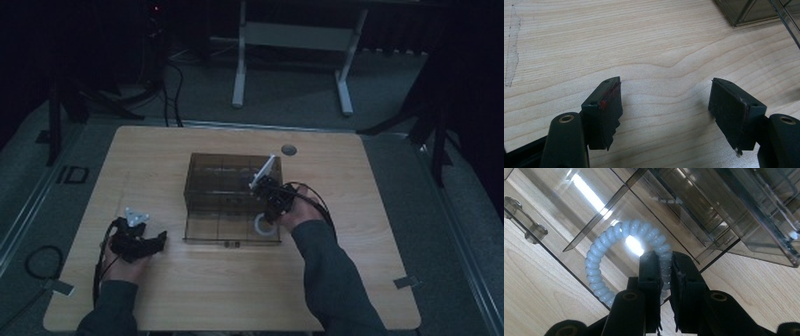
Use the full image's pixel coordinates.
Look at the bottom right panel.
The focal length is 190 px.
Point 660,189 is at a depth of seventeen centimetres.
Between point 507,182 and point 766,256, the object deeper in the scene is point 507,182.
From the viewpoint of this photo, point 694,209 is seventeen centimetres away.
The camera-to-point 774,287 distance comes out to nineteen centimetres.
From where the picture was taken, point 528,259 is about seventeen centimetres away.
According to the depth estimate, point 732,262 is eighteen centimetres from the camera.
